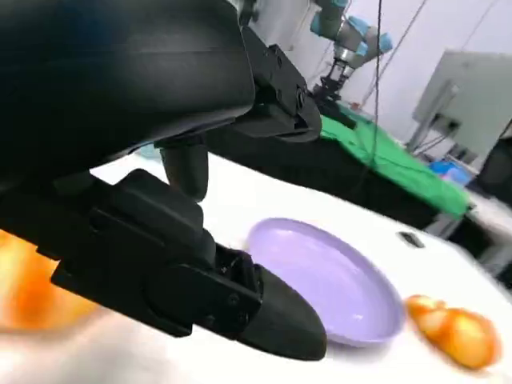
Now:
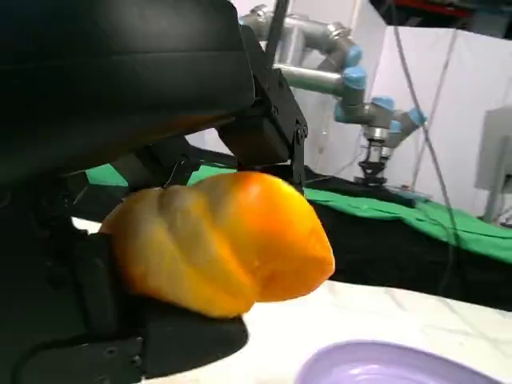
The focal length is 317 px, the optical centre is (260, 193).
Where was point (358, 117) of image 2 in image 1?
[331, 33]
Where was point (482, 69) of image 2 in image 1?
[462, 0]
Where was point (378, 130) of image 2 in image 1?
[345, 51]
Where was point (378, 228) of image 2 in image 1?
[318, 144]
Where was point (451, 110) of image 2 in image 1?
[420, 37]
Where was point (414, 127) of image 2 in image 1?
[379, 53]
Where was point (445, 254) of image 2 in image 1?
[360, 172]
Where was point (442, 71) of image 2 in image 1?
out of view
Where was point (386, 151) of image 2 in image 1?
[347, 71]
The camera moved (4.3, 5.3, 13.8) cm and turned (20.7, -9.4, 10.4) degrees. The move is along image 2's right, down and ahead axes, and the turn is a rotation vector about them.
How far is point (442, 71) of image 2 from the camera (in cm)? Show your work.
Same point in image 1: out of view, so can't triangulate
Depth: about 189.1 cm
